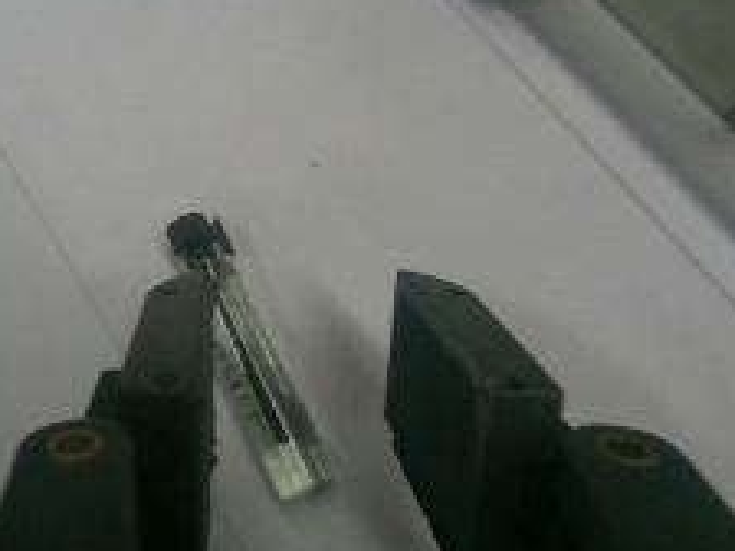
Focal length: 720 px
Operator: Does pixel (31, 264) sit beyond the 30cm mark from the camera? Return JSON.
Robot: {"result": false}
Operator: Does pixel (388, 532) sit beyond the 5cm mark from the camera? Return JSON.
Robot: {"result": true}
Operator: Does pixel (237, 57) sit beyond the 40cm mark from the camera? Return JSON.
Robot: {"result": false}
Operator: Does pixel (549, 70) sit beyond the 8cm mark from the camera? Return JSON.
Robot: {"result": true}
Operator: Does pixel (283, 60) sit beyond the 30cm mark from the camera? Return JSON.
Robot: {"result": false}
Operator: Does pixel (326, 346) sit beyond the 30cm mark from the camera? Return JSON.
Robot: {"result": false}
